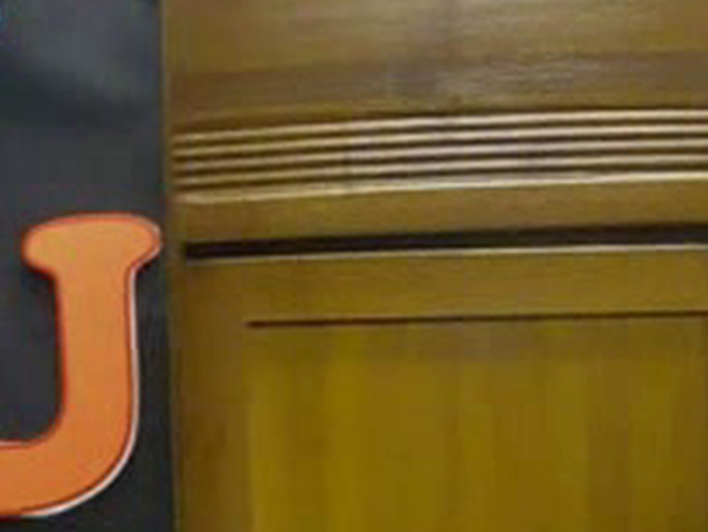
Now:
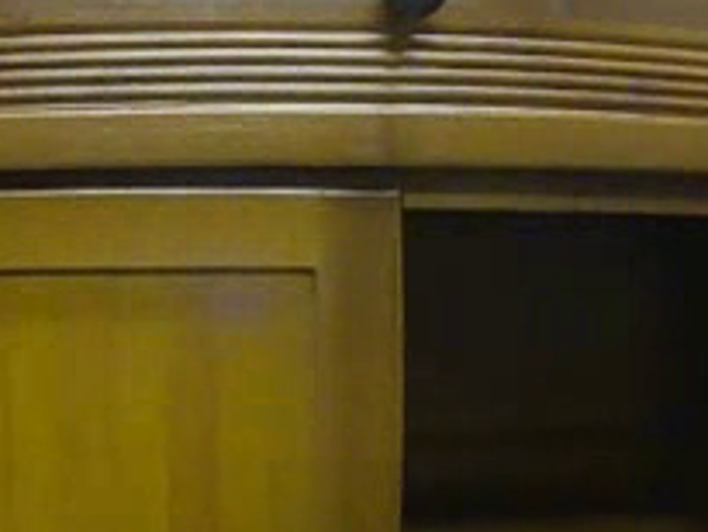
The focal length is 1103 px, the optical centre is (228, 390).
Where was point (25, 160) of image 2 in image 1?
[469, 223]
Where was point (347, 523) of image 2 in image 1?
out of view
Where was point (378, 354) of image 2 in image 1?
out of view
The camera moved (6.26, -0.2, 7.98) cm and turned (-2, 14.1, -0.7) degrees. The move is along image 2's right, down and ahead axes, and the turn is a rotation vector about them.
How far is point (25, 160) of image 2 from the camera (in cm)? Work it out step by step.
In image 1: (469, 223)
Lens distortion: too large to triangulate
Depth by eye: about 38.8 cm
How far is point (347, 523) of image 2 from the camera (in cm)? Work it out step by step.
In image 1: out of view, so can't triangulate
Depth by eye: about 41.1 cm
